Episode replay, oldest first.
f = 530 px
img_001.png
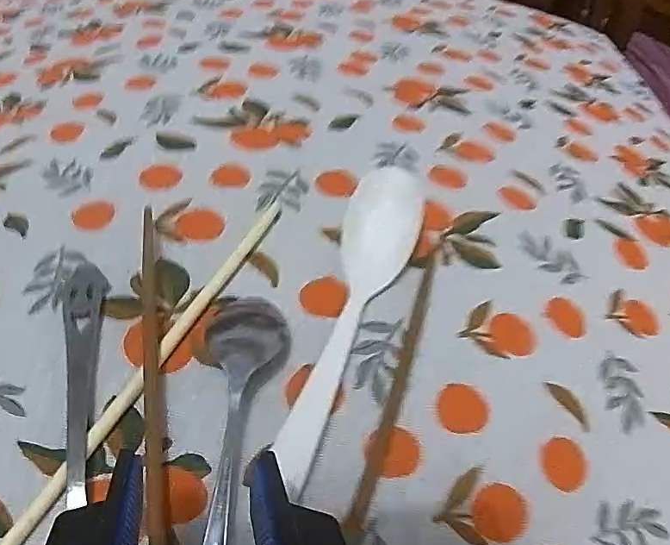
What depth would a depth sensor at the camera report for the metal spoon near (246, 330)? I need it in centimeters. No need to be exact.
The depth is 19 cm.
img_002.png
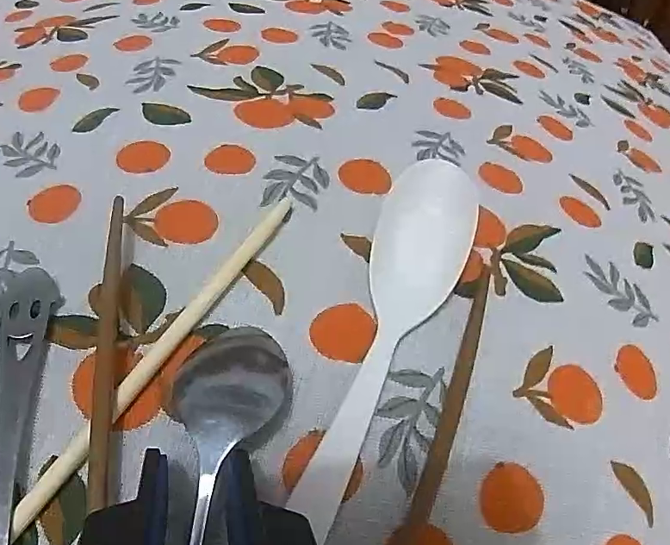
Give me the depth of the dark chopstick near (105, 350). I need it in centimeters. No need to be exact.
Depth: 14 cm.
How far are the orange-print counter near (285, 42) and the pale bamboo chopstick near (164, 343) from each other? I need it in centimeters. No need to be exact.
~20 cm
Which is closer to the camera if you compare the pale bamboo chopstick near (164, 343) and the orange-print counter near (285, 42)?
the pale bamboo chopstick
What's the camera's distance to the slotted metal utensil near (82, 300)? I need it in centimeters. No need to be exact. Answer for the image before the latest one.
Around 19 cm.
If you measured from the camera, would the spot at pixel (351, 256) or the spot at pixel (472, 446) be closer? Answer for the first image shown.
The nearer one is the spot at pixel (472, 446).
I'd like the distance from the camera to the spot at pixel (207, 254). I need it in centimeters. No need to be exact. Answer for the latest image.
Approximately 17 cm.
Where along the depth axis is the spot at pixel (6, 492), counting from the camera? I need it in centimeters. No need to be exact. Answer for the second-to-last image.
I'd say 14 cm.
